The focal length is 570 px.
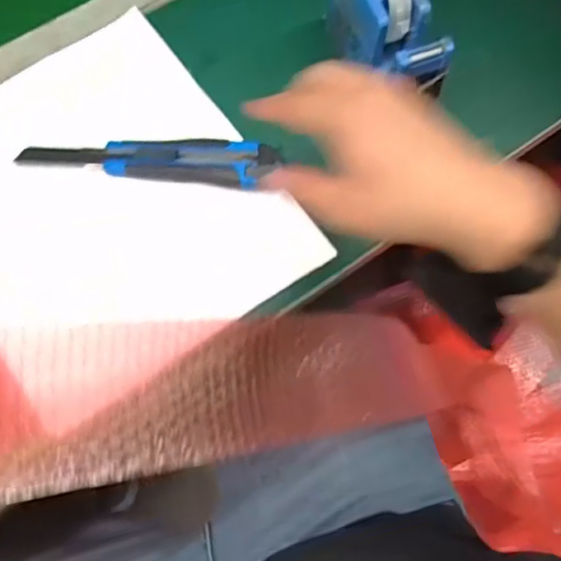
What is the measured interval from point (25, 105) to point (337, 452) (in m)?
0.404

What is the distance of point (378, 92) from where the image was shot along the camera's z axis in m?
0.314

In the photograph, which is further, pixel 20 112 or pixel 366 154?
pixel 20 112

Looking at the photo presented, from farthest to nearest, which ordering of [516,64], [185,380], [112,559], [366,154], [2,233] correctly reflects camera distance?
[516,64], [112,559], [2,233], [185,380], [366,154]

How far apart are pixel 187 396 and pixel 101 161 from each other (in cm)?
20.8

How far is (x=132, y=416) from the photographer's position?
0.360 meters

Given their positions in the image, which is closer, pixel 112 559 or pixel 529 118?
pixel 112 559

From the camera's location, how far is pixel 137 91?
1.658ft

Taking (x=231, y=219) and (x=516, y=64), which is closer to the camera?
(x=231, y=219)

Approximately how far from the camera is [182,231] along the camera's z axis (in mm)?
469

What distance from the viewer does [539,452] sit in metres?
0.975

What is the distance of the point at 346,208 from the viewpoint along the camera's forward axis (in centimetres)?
33.4

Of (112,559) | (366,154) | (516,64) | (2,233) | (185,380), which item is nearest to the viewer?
(366,154)

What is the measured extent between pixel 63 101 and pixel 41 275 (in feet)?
0.501

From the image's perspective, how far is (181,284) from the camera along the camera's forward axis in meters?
0.480

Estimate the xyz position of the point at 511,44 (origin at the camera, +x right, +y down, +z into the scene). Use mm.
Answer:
(241, -244, 624)

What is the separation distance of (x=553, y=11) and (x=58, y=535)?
716mm

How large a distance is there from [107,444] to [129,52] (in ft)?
1.142

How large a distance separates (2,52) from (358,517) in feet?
1.666

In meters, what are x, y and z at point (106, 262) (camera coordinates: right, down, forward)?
(-0.144, -0.014, 0.471)

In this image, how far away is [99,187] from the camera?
0.461m

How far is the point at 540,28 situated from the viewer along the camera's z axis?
59.0 cm

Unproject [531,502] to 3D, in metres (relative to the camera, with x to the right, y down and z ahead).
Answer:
(0.409, 0.363, 0.915)
